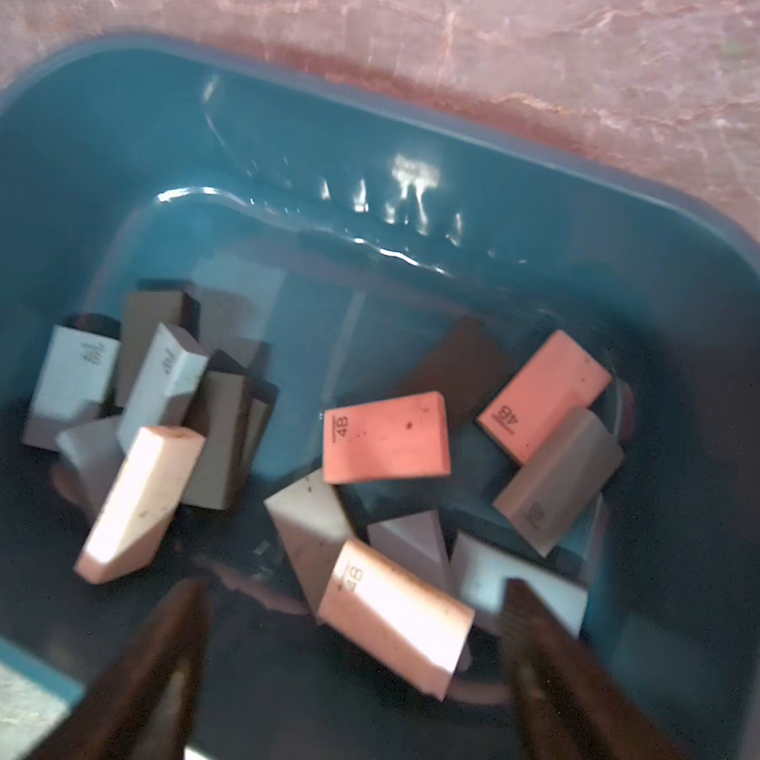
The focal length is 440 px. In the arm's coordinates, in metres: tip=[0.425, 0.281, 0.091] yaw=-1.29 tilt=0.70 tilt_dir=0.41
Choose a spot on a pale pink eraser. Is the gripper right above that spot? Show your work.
Pale pink eraser: pixel (395, 617)
Spot straight below the gripper: (372, 561)
Offset right in the image ~ 0.007 m
Offset up in the image ~ -0.015 m
Image right, in the arm's axes = (cos(yaw), sin(yaw)) = (cos(-1.29), sin(-1.29)) = (0.277, -0.961)
Image up, in the arm's axes = (-sin(yaw), cos(yaw)) = (0.961, 0.277)
Move = offset right * image right + offset up * image up = 0.007 * (0.277, -0.961) + (-0.015) * (0.961, 0.277) = (-0.012, -0.011) m
New position = tip + move = (0.425, 0.281) + (-0.012, -0.011) = (0.413, 0.270) m
Distance to move = sqrt((-0.012)**2 + (-0.011)**2) = 0.016 m
Lined up (within 0.02 m)? 0.016 < 0.02, so yes
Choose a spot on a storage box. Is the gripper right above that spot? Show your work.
Storage box: pixel (4, 198)
Spot straight below the gripper: (372, 561)
Offset right in the image ~ -0.120 m
Offset up in the image ~ 0.108 m
Image right, in the arm's axes = (cos(yaw), sin(yaw)) = (cos(-1.29), sin(-1.29)) = (0.277, -0.961)
Image up, in the arm's axes = (-sin(yaw), cos(yaw)) = (0.961, 0.277)
Move = offset right * image right + offset up * image up = -0.120 * (0.277, -0.961) + 0.108 * (0.961, 0.277) = (0.071, 0.145) m
New position = tip + move = (0.425, 0.281) + (0.071, 0.145) = (0.496, 0.426) m
Distance to move = sqrt(0.071**2 + 0.145**2) = 0.161 m
Lined up (within 0.02 m)? 0.161 >= 0.02, so no
